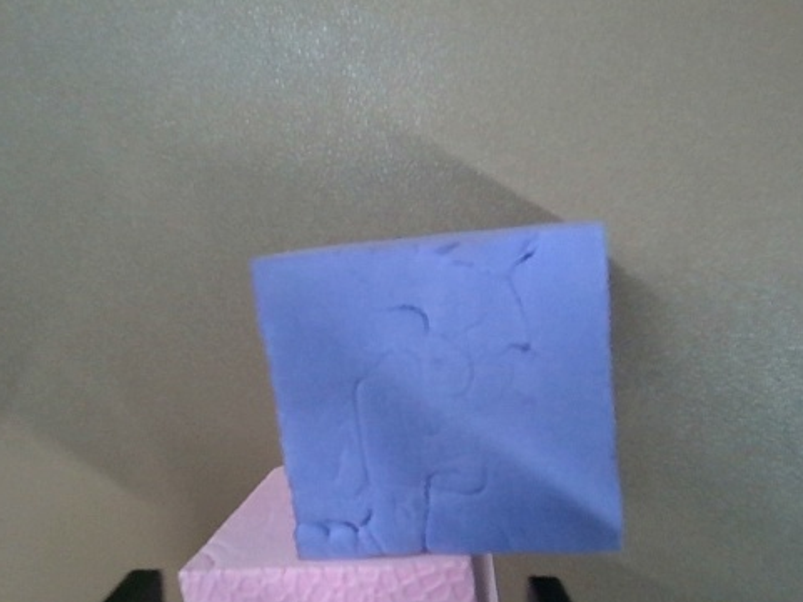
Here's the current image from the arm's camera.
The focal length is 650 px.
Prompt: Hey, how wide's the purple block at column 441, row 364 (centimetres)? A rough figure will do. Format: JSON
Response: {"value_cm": 6}

